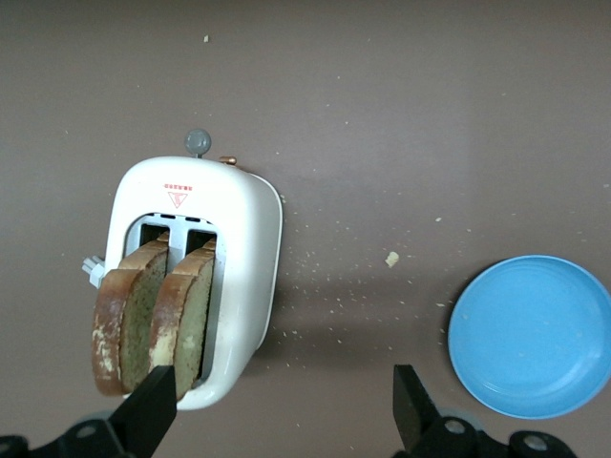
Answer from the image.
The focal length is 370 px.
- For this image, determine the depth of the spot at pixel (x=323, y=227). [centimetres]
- 46.6 centimetres.
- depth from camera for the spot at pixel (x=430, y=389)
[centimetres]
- The spot at pixel (x=430, y=389) sits about 46.8 centimetres away.
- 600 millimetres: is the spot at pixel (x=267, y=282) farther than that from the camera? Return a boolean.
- False
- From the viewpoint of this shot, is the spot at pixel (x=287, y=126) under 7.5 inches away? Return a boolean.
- False
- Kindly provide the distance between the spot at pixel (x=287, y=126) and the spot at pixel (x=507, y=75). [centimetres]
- Around 27.4 centimetres.
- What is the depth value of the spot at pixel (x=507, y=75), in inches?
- The camera is 17.5 inches from the spot at pixel (x=507, y=75).
